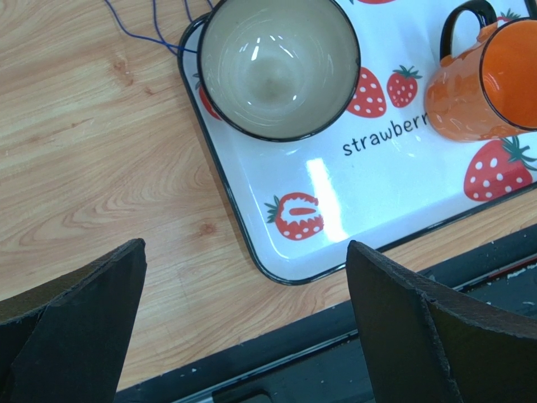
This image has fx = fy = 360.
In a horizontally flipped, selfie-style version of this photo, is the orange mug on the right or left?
left
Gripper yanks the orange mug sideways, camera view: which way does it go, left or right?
left
